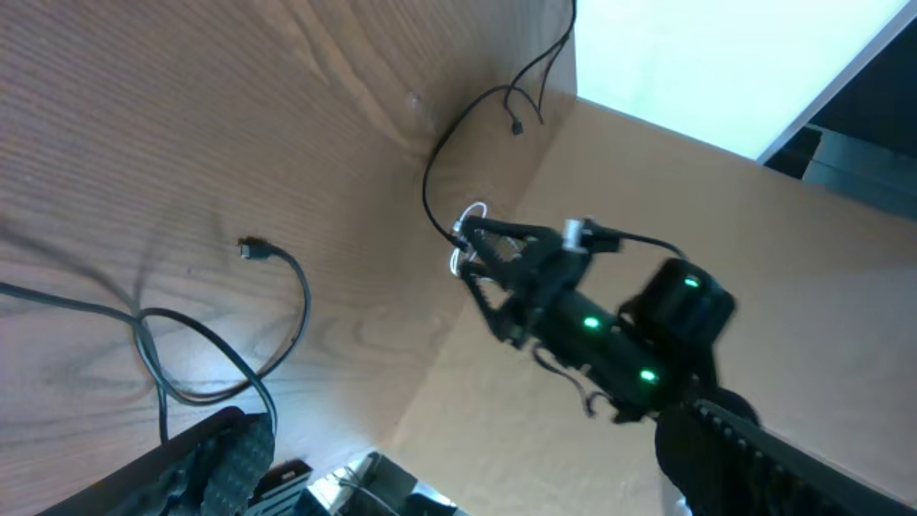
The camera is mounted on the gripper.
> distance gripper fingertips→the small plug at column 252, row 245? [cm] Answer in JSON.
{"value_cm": 28.6}
